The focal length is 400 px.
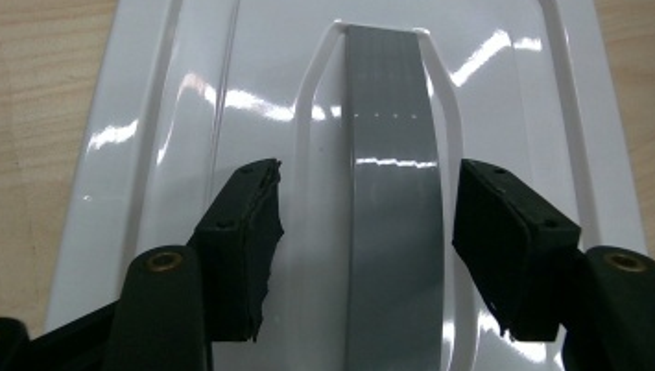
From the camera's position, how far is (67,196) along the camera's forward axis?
0.401 ft

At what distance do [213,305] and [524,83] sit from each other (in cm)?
13.9

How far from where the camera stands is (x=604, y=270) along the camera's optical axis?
0.064 m

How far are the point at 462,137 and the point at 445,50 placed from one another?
0.115 ft

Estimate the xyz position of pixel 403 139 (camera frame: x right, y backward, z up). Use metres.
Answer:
(0.023, -0.122, 0.014)

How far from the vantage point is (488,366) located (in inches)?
4.94

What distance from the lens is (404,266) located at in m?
0.110

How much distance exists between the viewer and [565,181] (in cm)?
14.5

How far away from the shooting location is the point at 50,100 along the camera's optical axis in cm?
12.8

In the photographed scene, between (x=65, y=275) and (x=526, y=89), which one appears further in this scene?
(x=526, y=89)

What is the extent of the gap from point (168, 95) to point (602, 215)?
0.157m

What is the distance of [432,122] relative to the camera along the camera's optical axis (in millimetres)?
126

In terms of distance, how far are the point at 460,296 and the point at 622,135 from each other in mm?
92

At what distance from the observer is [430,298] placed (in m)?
0.098

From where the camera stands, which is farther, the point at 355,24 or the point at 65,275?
the point at 355,24

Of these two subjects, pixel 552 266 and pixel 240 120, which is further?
pixel 240 120

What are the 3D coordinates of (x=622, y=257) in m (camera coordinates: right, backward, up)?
(0.050, -0.067, -0.012)

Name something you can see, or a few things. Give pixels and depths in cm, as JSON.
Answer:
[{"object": "white lid", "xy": [174, 117], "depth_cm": 13.1}]
